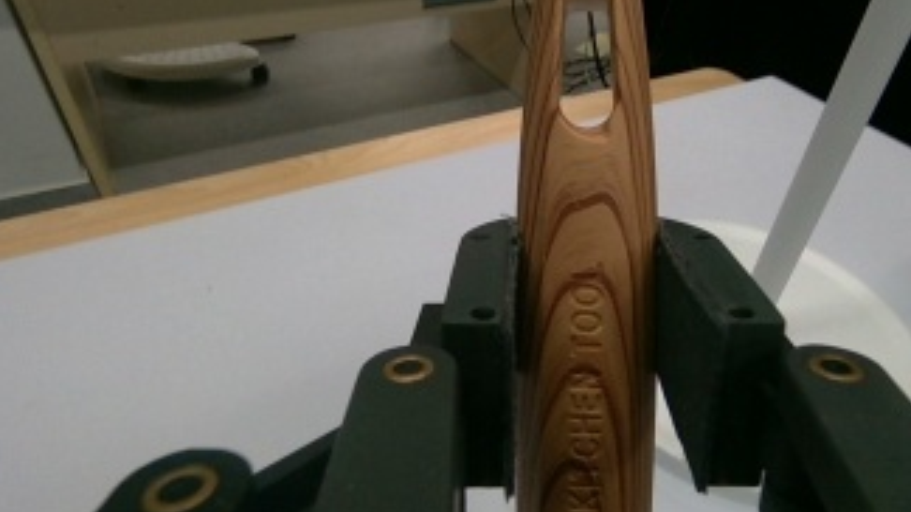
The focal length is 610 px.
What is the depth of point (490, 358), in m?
0.07
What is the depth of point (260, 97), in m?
1.83
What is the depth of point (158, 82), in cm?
184.4
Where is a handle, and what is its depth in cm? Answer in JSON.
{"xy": [586, 181], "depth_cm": 9.3}
